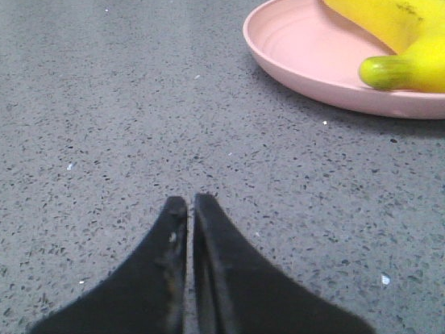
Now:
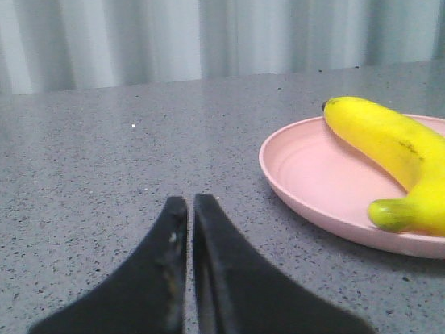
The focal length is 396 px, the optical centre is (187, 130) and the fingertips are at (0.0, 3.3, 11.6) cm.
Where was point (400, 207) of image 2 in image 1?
[395, 63]
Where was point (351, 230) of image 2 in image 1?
[339, 94]
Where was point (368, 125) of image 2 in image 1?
out of view
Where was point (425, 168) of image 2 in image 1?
[424, 27]
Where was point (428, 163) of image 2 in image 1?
[427, 22]
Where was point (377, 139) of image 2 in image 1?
[372, 4]
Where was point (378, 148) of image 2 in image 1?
[373, 16]
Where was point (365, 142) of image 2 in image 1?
[359, 10]
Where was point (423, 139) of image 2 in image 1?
out of view
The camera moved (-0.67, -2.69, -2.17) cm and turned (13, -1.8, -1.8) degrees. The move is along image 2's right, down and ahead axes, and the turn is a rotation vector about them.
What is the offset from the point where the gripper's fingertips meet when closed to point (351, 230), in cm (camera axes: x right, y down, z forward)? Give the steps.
In image 1: (339, 94)
Lens distortion: small
Without the rotation = (339, 94) rotated by (-13, 1.8, 1.8) degrees = (354, 190)
Parallax in y = 190 - 230 = -40 px
Pixels from centre = 190 - 130 = 60 px
Depth = (focal length * move down - pixels from centre * move ahead) / parallax = (396 * (-2.69) - 60 * (-2.17)) / (-40) = (-1065.24 - (-130.2)) / (-40) = -935.04 / (-40) = 23.4 cm
Right of the camera = (x - centre x) * depth / focal length = (351 - 187) * 23.4 / 396 = 9.7 cm
Down from the camera = (y - centre y) * depth / focal length = (230 - 130) * 23.4 / 396 = 5.9 cm
Offset = (right, down, depth) - fingertips = (9.7, 5.9, 23.4) - (0.0, 3.3, 11.6) = (9.7, 2.6, 11.8) cm
Between the fingers? no
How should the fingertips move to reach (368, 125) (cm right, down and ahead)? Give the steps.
In image 1: out of view, so can't triangulate
Depth by eye ~ 32.7 cm
Right of the camera ~ 14.7 cm
Down from the camera ~ -0.4 cm
Offset = (right, down, depth) - fingertips = (14.7, -0.4, 32.7) - (0.0, 3.3, 11.6) = (14.7, -3.7, 21.1) cm
Between the fingers? no
